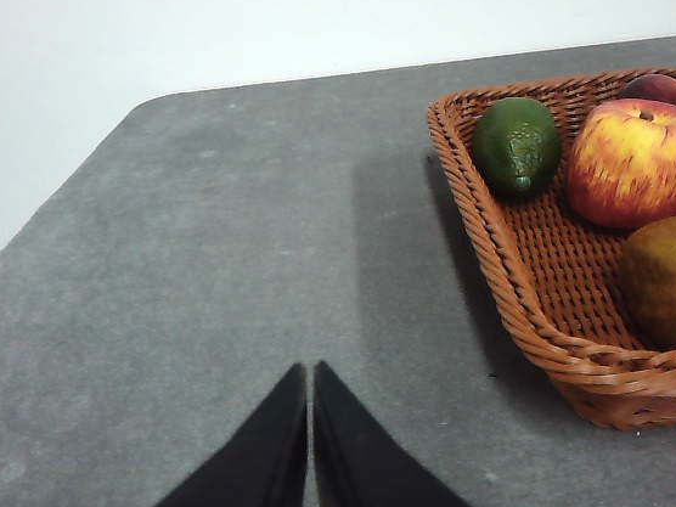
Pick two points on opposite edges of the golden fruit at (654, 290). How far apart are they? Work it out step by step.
True size ≈ 5.6 cm
Opposite edges: (654, 221), (654, 342)
Size in pixels = 342 - 221 = 121 px
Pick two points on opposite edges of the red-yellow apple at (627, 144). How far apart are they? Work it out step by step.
True size ≈ 7.6 cm
Opposite edges: (627, 97), (627, 229)
Size in pixels = 229 - 97 = 132 px
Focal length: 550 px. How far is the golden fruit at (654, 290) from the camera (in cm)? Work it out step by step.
Depth = focal length × true size / size in pixels = 550 × 5.6 / 121 = 25.5 cm
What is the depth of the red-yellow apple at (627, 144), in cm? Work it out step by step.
Depth = focal length × true size / size in pixels = 550 × 7.6 / 132 = 31.7 cm
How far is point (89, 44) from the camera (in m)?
0.701
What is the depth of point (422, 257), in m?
0.355
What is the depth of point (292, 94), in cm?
67.9
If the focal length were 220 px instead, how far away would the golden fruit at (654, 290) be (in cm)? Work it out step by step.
Depth = focal length × true size / size in pixels = 220 × 5.6 / 121 = 10.2 cm
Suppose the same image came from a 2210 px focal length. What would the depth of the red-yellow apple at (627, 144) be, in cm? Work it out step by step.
Depth = focal length × true size / size in pixels = 2210 × 7.6 / 132 = 127.2 cm
